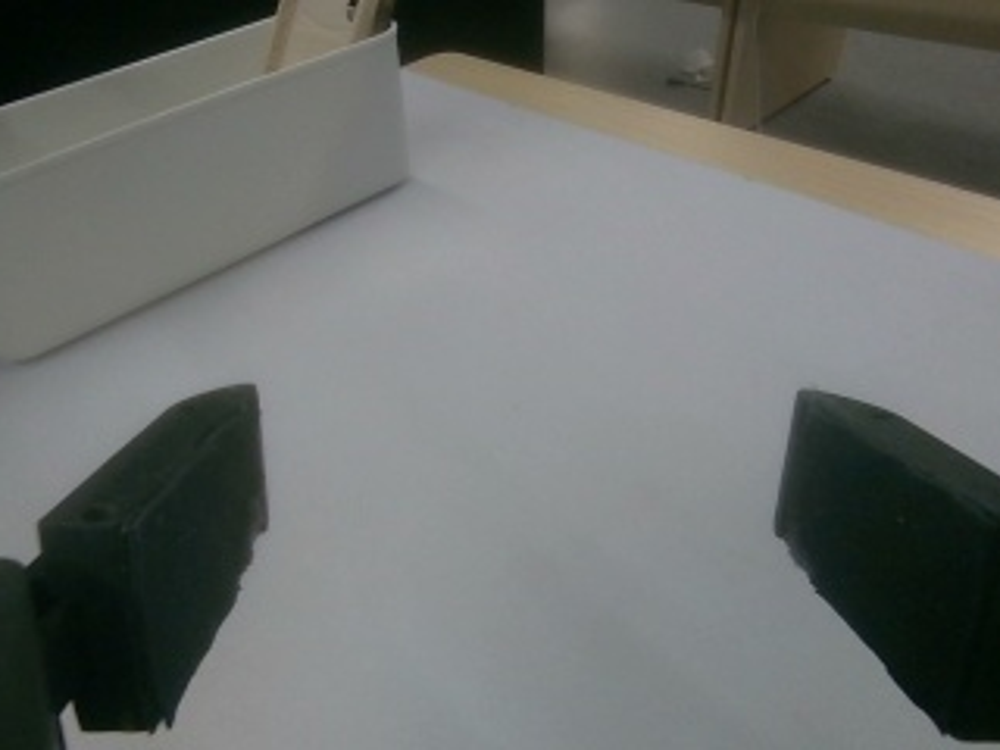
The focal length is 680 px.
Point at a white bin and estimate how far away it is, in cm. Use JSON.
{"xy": [67, 204], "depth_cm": 31.8}
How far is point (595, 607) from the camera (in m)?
0.22
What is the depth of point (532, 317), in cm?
33.3
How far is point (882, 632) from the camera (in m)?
0.08
